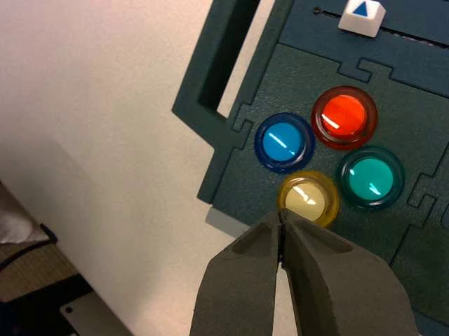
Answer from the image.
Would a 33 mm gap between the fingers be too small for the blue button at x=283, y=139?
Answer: no
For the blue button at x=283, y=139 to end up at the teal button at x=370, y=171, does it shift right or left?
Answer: right
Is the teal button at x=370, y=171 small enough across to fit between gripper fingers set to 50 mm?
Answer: yes
